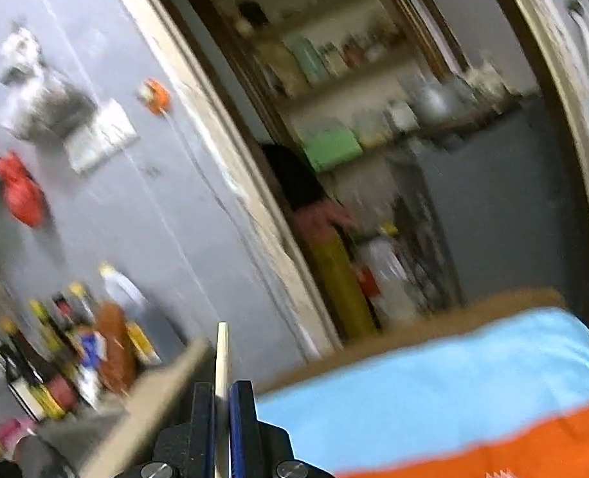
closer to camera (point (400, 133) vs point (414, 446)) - Point (414, 446)
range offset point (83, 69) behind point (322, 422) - 31.3 cm
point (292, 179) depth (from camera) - 182.5 cm
